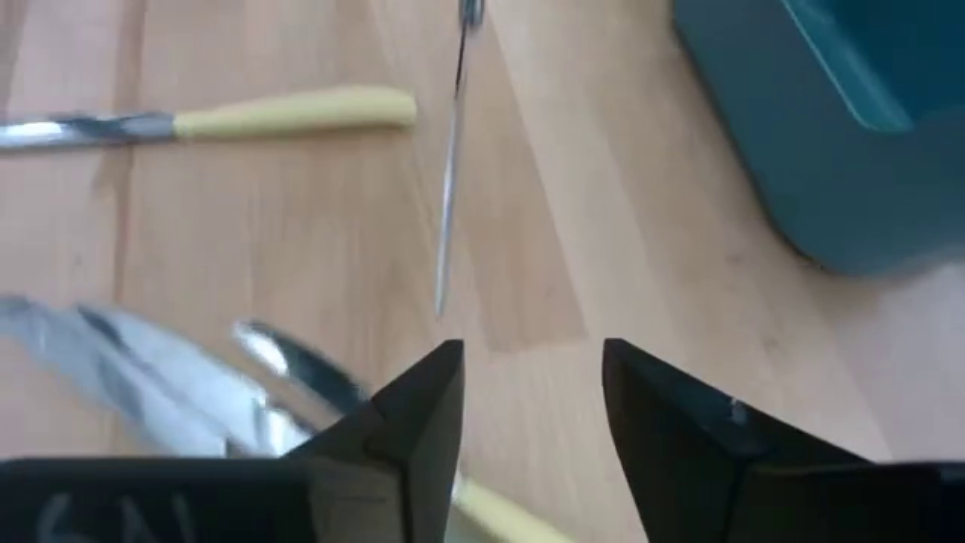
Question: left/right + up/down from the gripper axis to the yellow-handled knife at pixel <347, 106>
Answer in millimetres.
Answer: Shift 77 mm left and 49 mm up.

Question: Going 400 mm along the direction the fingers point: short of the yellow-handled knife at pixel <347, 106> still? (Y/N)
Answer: N.

